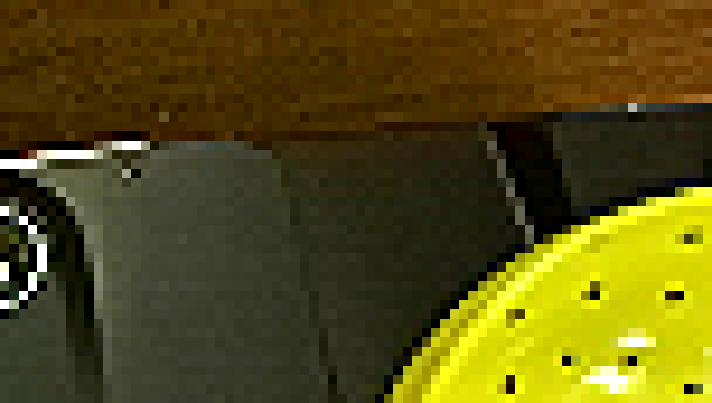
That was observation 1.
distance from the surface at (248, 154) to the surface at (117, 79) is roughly 0.259 m
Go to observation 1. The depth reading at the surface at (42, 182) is 0.447 m.
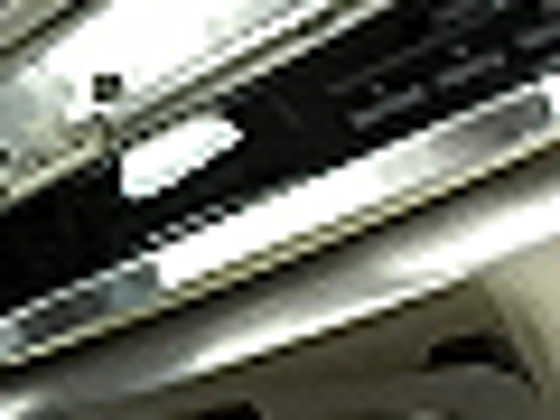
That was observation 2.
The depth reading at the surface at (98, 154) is 0.264 m.
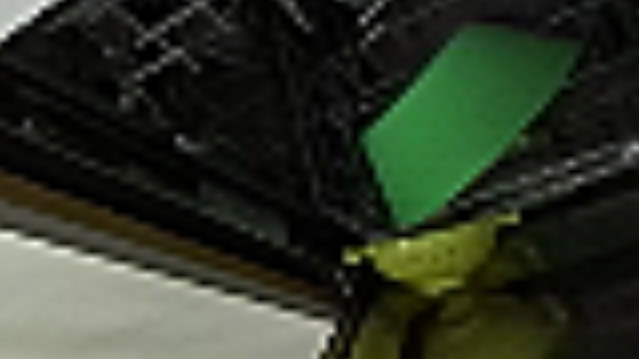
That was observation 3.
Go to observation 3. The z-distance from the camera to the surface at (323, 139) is 0.748 m.
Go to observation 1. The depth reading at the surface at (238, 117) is 0.762 m.
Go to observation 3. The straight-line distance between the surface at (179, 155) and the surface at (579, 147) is 0.364 m.
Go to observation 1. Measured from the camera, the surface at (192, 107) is 0.747 m away.
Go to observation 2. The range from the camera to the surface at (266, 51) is 0.238 m.
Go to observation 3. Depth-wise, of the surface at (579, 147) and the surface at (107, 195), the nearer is the surface at (107, 195).
